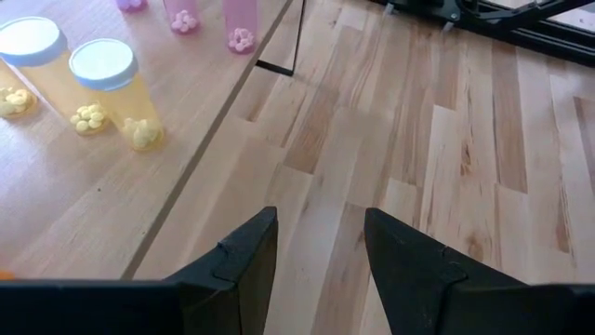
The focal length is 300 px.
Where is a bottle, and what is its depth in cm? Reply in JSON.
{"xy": [104, 63], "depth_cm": 13.2}
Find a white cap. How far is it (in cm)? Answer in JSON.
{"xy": [33, 43], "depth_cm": 13.2}
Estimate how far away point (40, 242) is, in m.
0.149
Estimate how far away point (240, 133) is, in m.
0.370
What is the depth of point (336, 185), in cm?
35.1
